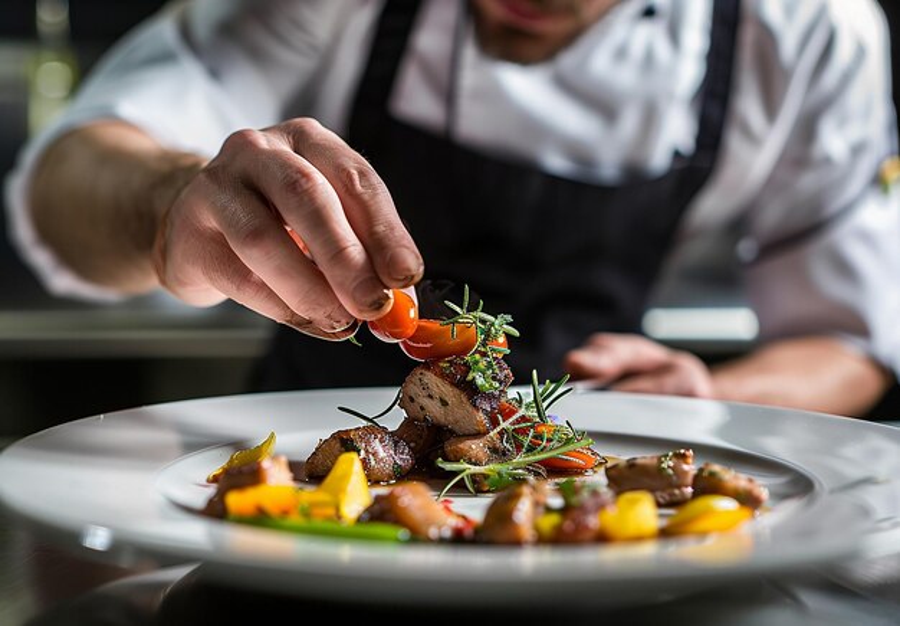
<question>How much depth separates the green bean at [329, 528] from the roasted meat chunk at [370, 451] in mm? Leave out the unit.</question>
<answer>105</answer>
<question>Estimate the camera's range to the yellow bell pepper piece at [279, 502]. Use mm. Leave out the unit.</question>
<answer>547</answer>
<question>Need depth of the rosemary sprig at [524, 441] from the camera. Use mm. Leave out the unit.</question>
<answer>644</answer>
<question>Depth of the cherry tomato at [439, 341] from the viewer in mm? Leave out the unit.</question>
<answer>645</answer>
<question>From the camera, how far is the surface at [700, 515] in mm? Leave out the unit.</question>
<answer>536</answer>
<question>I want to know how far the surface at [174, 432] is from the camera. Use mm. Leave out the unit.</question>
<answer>656</answer>
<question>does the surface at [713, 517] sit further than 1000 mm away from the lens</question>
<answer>no</answer>
